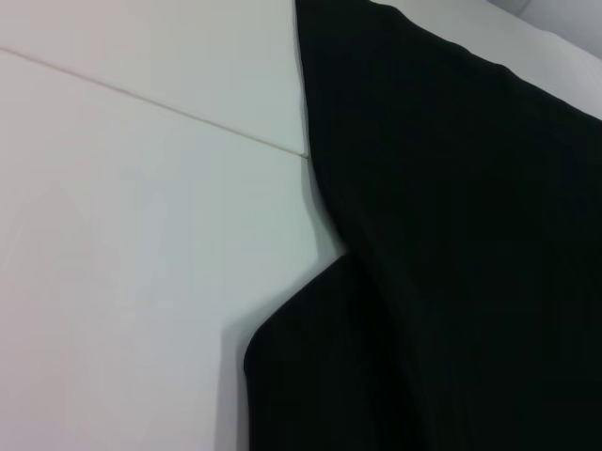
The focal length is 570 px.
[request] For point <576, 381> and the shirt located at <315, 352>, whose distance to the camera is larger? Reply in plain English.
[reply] Between point <576, 381> and the shirt located at <315, 352>, the more distant from the lens is point <576, 381>.
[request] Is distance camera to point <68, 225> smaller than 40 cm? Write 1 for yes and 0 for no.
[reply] 1
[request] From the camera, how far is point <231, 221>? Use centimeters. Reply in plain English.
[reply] The distance between the lens and point <231, 221> is 30.1 cm.
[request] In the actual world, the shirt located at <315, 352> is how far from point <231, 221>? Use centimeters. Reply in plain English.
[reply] The distance of the shirt located at <315, 352> from point <231, 221> is about 8.4 cm.
